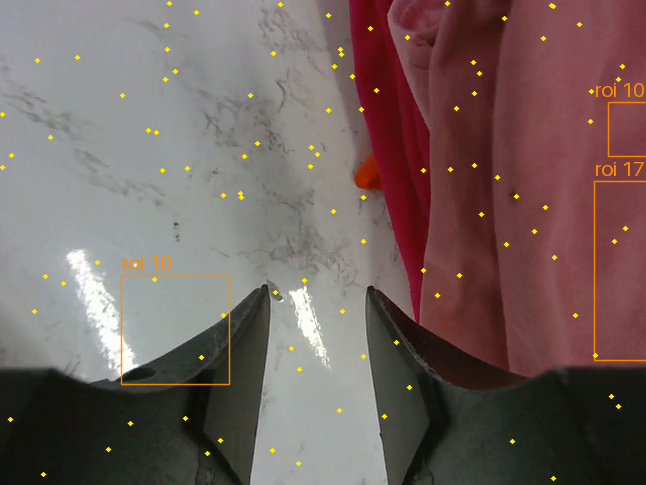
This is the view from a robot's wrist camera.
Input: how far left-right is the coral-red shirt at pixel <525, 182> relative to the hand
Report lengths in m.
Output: 0.058 metres to the right.
